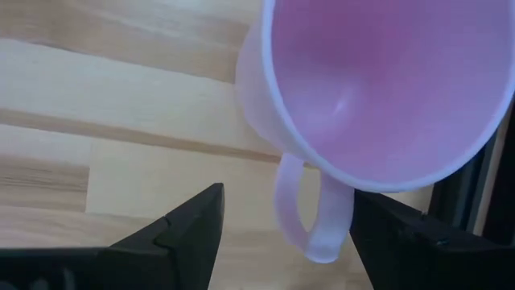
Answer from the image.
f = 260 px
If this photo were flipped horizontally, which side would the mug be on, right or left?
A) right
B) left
B) left
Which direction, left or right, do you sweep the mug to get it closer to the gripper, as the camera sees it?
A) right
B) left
B) left
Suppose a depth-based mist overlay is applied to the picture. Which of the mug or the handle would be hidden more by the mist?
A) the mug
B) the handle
A) the mug
